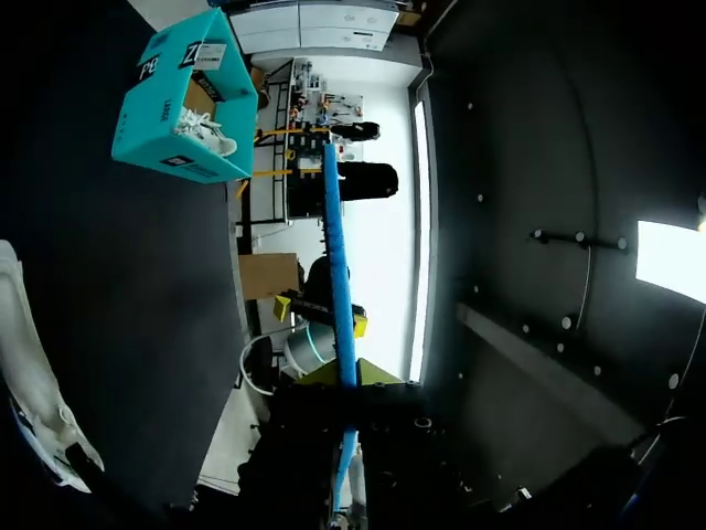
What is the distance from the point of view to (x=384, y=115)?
2.96 meters

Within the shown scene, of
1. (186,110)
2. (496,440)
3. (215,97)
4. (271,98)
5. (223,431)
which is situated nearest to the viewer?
(186,110)

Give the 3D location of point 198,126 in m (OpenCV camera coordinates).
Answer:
(-0.307, -0.290, 0.326)

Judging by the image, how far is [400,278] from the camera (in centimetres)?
345.1

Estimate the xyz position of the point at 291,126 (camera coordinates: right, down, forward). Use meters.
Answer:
(-0.711, -1.745, 2.370)

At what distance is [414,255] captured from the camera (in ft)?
11.24

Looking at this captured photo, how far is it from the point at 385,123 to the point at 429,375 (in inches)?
159.78

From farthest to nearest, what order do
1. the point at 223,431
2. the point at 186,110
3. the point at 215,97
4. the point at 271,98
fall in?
the point at 271,98
the point at 223,431
the point at 215,97
the point at 186,110

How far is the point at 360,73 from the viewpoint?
2.56 meters

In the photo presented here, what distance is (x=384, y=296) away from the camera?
11.324ft

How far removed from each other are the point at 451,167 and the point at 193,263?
3.32 m

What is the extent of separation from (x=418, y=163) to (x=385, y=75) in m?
1.57

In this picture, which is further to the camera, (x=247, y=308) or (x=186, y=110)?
(x=247, y=308)

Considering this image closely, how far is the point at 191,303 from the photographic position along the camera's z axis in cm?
50.0

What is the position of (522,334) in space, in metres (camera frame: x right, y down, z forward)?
(1.773, 0.653, 1.863)

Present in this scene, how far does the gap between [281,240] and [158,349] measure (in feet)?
9.40

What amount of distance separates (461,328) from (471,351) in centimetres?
41.3

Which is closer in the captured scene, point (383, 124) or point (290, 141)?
point (290, 141)

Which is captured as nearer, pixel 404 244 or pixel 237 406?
pixel 237 406

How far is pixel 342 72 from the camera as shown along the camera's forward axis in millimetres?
2504

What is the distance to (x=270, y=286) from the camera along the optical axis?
7.602 ft

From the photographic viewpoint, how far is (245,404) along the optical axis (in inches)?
96.87

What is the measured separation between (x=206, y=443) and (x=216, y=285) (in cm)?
49.8
